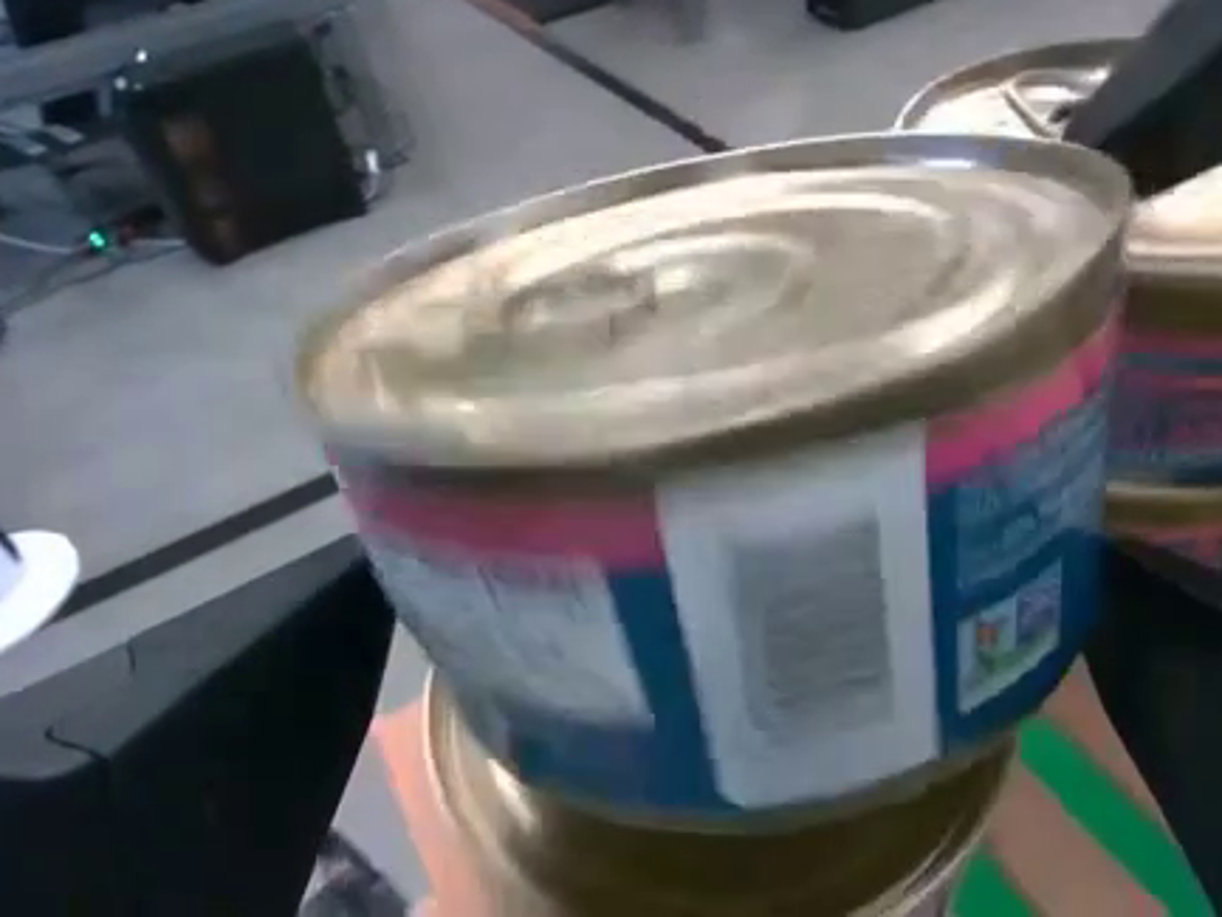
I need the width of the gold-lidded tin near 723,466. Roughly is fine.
I'd put it at 3 inches.
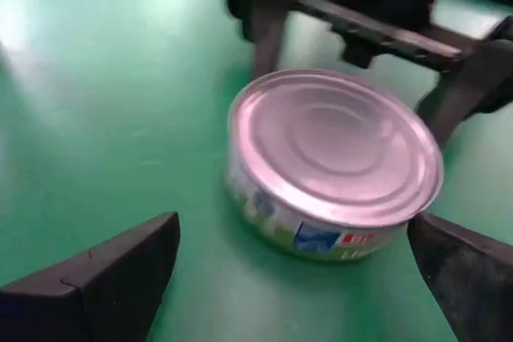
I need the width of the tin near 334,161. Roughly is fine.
I'd put it at 3 inches.
